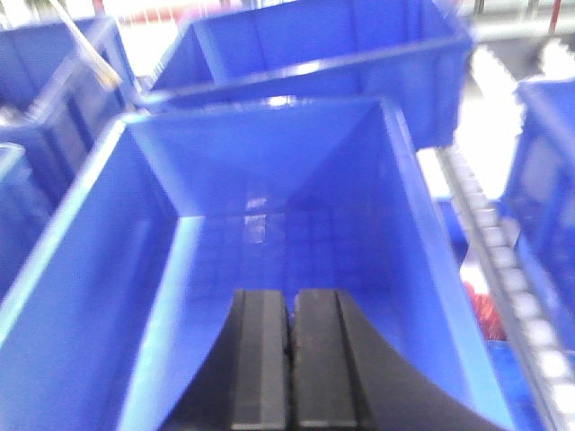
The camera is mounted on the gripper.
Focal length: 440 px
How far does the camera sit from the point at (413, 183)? 40.3 cm
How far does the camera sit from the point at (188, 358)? 46.7 cm
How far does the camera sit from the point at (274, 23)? 83.3 cm
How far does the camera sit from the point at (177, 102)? 59.7 cm
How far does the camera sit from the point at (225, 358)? 8.6 cm
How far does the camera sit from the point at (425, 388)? 7.4 cm
